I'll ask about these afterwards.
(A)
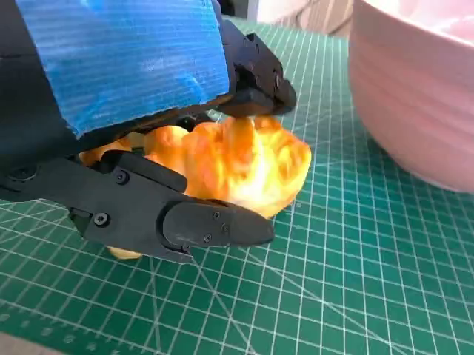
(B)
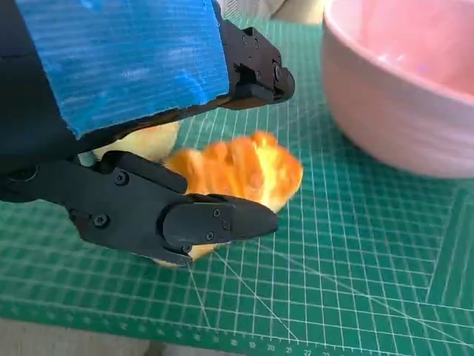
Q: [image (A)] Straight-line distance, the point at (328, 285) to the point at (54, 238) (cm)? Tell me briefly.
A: approx 13.3 cm
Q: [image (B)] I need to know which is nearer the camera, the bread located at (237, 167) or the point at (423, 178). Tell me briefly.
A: Closer: the bread located at (237, 167)
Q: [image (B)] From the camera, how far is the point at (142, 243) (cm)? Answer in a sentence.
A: The point at (142, 243) sits about 8.6 cm away.
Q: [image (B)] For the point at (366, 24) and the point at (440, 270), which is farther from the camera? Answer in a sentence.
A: The point at (366, 24) is deeper.
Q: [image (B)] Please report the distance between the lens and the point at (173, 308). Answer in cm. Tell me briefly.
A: Roughly 15.7 cm from the viewpoint.
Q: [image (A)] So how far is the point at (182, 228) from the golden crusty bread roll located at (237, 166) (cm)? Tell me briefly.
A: Just about 4.3 cm.
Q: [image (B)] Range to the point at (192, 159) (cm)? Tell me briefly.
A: Roughly 16.2 cm.
